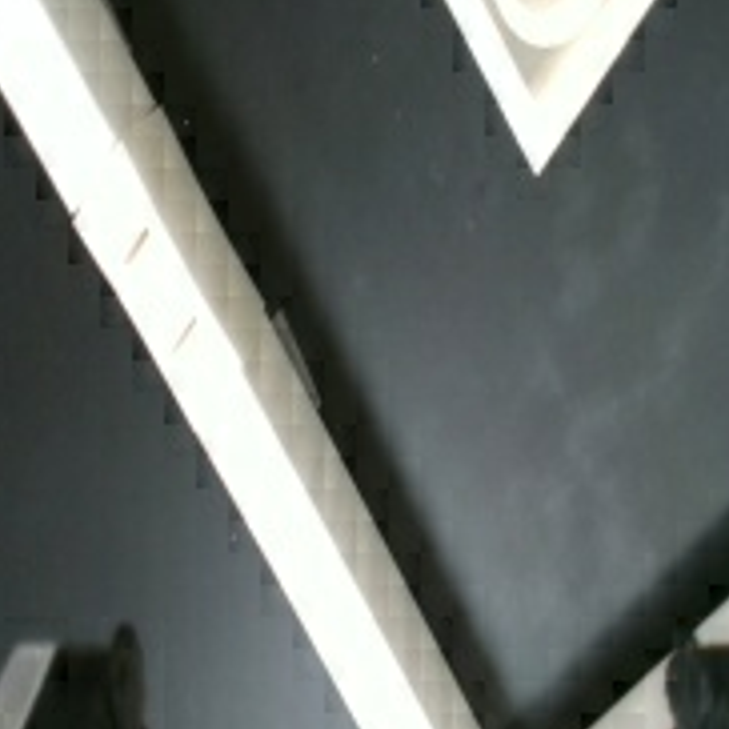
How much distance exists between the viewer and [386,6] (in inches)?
7.50

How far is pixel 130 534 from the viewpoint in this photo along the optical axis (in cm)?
24.1

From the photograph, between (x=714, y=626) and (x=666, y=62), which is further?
(x=714, y=626)

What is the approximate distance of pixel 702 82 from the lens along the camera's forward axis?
18.8 centimetres

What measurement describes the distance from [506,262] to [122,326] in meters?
0.133

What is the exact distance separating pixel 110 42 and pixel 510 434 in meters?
0.147

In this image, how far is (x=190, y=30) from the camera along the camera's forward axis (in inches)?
7.76

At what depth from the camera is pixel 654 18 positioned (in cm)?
18.5

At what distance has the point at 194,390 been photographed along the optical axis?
0.631 feet

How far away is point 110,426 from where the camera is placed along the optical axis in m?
0.231

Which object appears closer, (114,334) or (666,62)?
(666,62)

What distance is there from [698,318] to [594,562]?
0.059 meters

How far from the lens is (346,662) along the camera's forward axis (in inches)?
8.42

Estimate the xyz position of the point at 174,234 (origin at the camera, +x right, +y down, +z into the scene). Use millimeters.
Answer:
(-55, -21, 184)

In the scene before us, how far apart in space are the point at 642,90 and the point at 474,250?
0.056 meters

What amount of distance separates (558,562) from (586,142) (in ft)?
0.279

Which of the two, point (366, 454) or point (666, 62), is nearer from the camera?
point (666, 62)

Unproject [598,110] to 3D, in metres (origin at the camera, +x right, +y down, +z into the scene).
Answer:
(0.071, -0.043, 0.192)

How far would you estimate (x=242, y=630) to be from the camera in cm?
24.7

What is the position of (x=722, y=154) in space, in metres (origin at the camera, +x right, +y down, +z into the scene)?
(0.108, -0.036, 0.192)

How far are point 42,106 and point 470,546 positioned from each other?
0.159m
